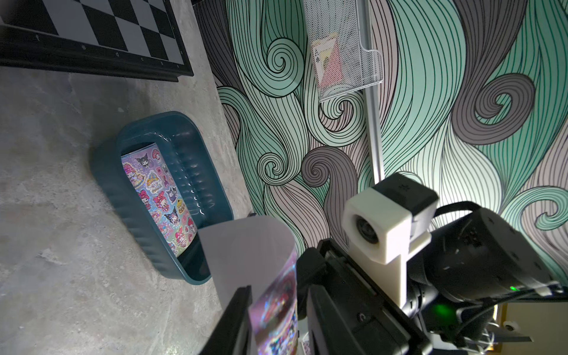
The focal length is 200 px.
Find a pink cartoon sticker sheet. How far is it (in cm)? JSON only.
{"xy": [144, 166], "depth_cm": 30.5}
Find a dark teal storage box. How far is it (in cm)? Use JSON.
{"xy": [168, 130], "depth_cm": 34.2}
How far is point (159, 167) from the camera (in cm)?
33.0
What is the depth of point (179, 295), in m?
0.34
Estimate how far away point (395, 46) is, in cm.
50.9
